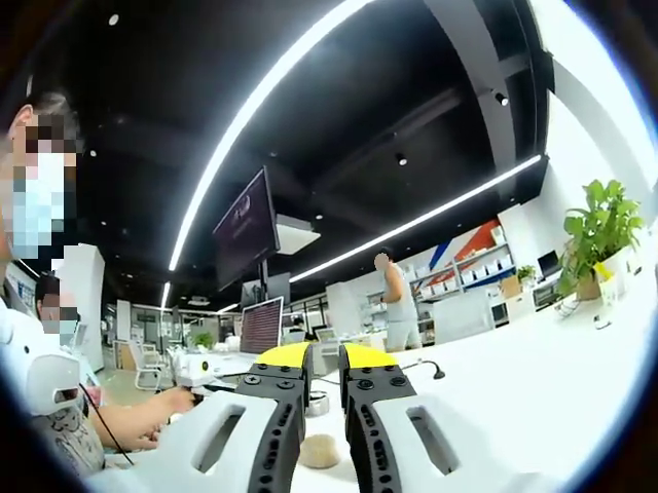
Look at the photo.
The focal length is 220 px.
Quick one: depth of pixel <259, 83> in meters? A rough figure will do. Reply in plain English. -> The depth of pixel <259, 83> is 1.3 metres.
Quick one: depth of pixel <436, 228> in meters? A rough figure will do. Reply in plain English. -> The depth of pixel <436, 228> is 4.9 metres.
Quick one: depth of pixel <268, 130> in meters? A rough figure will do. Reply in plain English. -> The depth of pixel <268, 130> is 2.3 metres.
